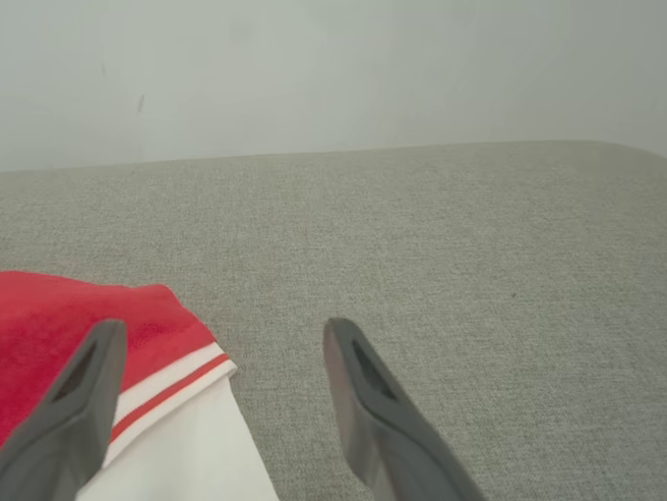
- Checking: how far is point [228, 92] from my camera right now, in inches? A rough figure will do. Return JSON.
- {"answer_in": 20}
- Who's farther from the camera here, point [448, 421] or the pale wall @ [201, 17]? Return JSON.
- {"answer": "pale wall @ [201, 17]"}
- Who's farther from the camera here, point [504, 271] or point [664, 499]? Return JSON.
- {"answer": "point [504, 271]"}
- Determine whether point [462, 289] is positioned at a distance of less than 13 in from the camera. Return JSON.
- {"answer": true}
